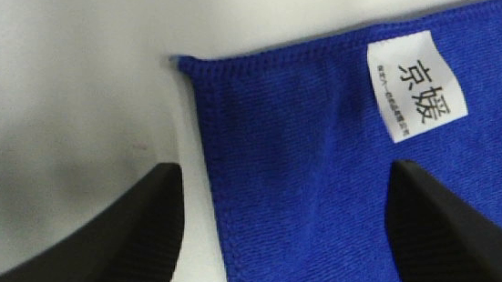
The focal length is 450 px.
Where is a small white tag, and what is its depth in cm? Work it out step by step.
Pixel: (415, 86)
Endpoints: (396, 37), (431, 129)
Apparent span = sqrt((431 - 396)**2 + (129 - 37)**2) = 98 px
True span ~ 3.2 cm
Distance = focal length * true span / apparent span = 450 * 3.2 / 98 = 14.7 cm
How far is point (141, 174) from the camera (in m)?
0.127
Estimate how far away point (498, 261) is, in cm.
7.3
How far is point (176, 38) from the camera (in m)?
0.125
